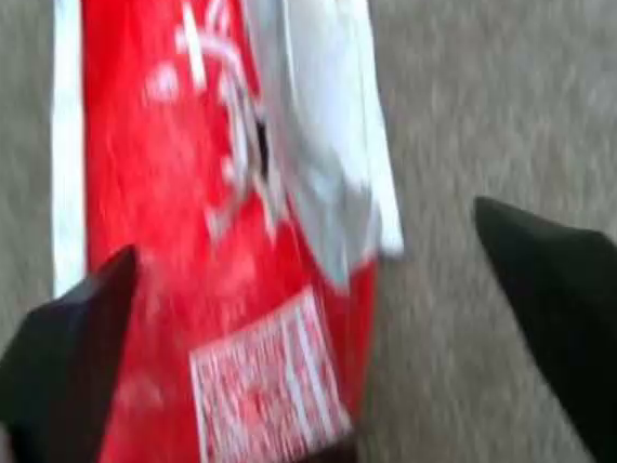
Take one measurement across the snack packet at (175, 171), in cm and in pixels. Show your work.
True size ~ 9.4 cm
Opposite edges: (53, 182), (388, 153)
Size in pixels = sqrt((388 - 53)**2 + (182 - 153)**2) = 336 px
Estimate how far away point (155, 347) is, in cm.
12.3
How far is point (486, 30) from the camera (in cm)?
16.6
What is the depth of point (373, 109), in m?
0.16
